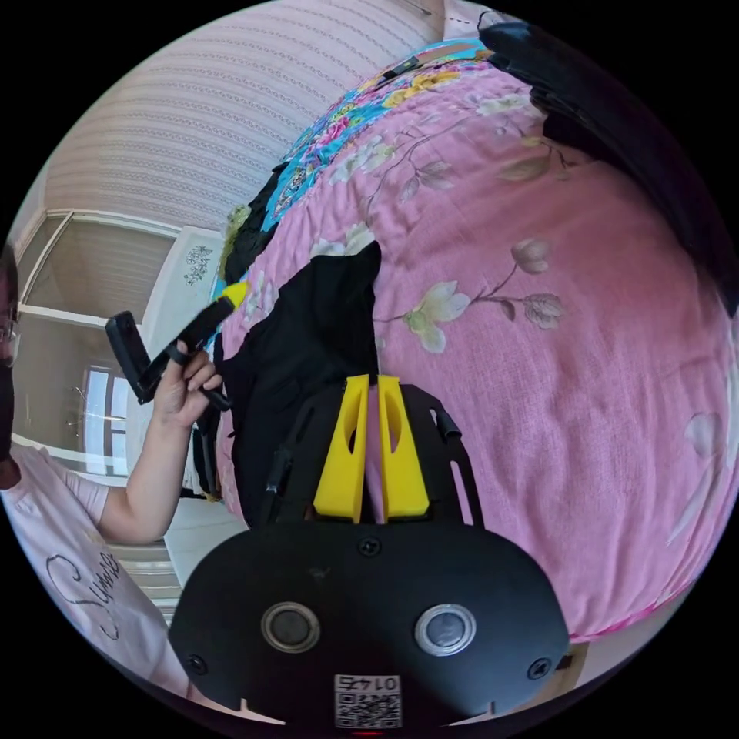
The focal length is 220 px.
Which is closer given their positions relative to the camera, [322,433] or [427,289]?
[322,433]

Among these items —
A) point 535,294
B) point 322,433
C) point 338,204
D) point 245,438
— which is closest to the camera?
point 322,433

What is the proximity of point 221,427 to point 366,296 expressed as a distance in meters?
0.749

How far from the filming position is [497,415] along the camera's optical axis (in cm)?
12.6

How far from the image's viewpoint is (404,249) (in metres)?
0.201

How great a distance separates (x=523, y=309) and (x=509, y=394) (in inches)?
2.28

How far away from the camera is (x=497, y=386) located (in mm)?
127

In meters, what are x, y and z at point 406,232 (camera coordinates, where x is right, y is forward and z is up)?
(0.043, 0.201, 0.157)

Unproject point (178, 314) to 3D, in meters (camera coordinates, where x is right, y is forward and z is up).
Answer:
(-1.297, 1.122, 0.435)

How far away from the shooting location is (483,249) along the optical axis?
0.142 metres

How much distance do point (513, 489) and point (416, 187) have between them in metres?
0.309

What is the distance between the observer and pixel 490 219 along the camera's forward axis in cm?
13.7

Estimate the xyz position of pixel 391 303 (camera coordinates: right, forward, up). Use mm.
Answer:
(24, 202, 71)

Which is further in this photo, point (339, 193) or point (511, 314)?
point (339, 193)

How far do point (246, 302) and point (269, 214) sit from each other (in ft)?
1.499

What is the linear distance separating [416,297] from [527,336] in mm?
99

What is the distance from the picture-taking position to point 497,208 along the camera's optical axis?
0.132 metres

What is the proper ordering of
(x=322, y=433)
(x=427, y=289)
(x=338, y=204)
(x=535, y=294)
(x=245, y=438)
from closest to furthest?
(x=322, y=433)
(x=535, y=294)
(x=427, y=289)
(x=338, y=204)
(x=245, y=438)

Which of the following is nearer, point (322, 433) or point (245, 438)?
point (322, 433)

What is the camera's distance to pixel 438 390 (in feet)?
0.518

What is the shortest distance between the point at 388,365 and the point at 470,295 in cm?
9.2

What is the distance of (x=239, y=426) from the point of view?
1.488 ft

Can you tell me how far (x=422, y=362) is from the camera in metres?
0.170
